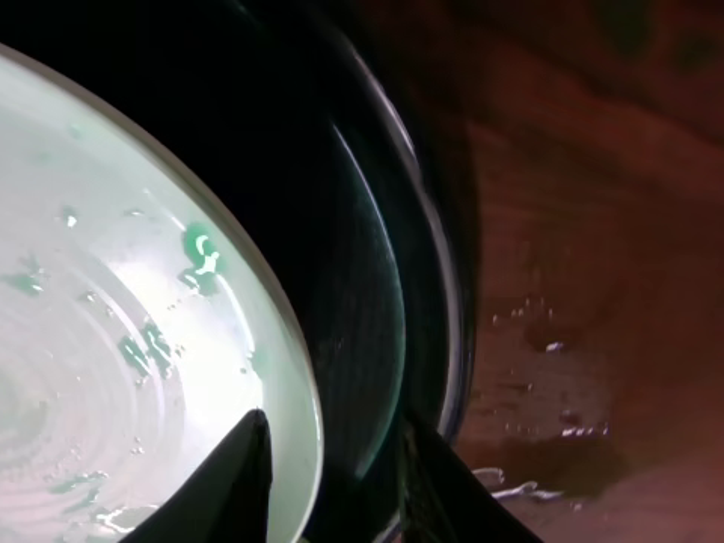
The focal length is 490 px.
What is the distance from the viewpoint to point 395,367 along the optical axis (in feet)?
0.559

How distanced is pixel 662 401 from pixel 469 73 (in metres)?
0.177

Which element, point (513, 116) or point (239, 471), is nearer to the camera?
point (239, 471)

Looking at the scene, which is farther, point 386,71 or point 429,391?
point 429,391

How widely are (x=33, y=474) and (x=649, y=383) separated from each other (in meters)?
0.226

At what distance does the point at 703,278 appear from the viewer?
0.183 metres

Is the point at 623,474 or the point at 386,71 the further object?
the point at 623,474

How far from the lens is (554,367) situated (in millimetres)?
194

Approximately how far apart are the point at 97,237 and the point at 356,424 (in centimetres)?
11.5

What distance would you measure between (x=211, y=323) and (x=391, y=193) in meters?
0.058

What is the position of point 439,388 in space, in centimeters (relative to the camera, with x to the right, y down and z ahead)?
(2.7, 4.1, 17.3)

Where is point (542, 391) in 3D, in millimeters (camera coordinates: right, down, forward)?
(71, 48, 201)

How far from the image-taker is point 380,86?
0.120 meters

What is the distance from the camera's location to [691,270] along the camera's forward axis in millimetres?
180

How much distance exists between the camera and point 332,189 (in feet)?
0.426

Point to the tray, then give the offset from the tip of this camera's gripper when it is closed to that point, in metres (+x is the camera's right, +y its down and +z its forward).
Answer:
[373,272], offset (0.011, -0.034, 0.054)

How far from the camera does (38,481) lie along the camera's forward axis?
5.05 inches

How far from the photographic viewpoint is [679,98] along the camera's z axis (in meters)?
0.141
